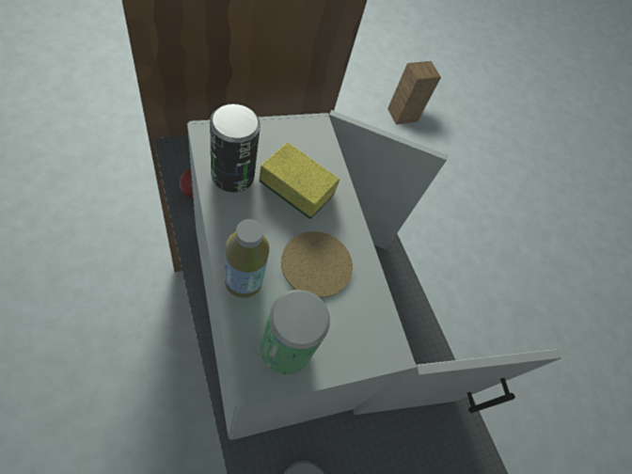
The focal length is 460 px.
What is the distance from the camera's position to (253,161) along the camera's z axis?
2.124 ft

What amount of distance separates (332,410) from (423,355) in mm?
263

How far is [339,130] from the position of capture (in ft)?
2.72

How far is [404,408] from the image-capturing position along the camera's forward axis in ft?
3.02

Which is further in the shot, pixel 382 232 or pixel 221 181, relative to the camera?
pixel 382 232

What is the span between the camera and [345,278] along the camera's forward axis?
65.0cm

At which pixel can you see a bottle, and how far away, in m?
(245,259), 0.524 m

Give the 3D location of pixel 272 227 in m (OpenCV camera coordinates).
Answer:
(-0.064, -0.015, 0.674)

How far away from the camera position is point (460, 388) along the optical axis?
785mm

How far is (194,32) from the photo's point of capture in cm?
99.5

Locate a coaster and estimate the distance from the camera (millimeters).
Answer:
(317,263), 653 millimeters

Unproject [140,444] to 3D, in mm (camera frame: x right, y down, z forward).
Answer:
(-621, 735, 1619)

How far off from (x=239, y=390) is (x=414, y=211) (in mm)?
1928

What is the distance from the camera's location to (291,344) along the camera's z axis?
0.47 m

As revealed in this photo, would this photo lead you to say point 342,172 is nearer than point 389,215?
Yes

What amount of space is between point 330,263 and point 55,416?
1468mm

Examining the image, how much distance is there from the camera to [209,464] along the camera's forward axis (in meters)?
1.63

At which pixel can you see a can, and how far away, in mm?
(293, 331), 475 mm

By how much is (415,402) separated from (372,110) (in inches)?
82.49

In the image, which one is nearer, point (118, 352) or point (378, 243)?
point (378, 243)
